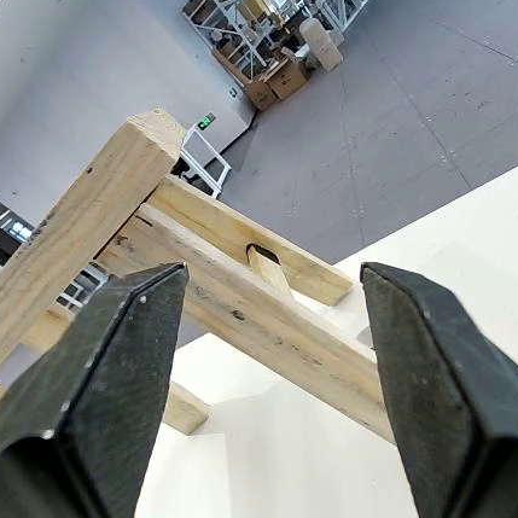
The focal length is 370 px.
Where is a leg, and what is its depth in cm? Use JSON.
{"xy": [53, 252], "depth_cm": 16.3}
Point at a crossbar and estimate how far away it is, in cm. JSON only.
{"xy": [259, 314], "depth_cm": 19.1}
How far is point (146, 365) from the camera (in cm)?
7.5
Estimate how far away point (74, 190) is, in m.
0.150
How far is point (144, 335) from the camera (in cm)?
7.4
